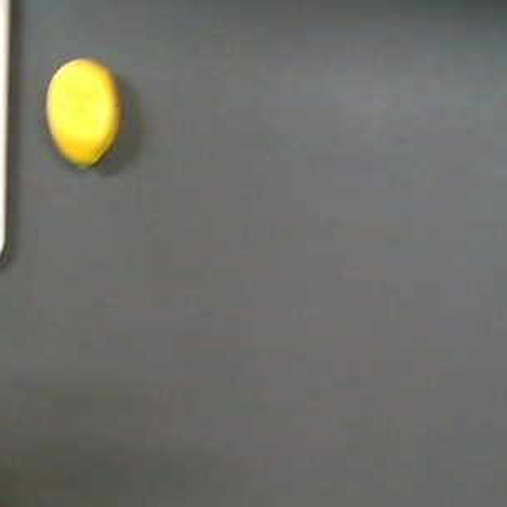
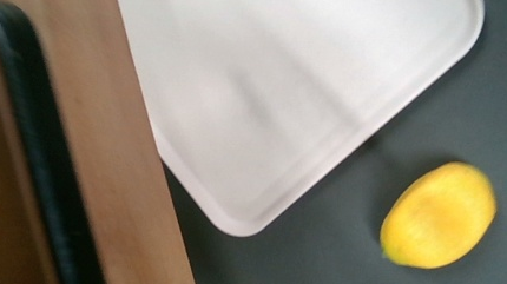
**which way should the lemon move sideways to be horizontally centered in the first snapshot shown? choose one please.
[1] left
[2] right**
2

